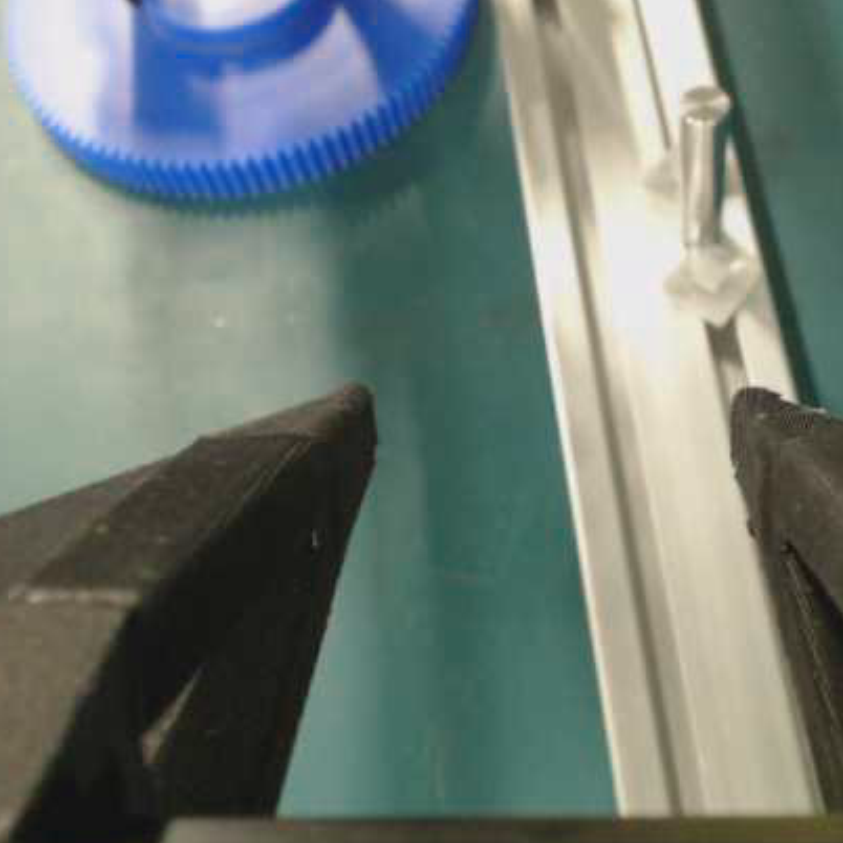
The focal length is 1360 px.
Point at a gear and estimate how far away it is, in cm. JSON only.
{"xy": [158, 120], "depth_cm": 41.0}
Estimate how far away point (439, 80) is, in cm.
42.0
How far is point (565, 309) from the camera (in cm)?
36.7
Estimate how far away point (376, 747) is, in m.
0.326
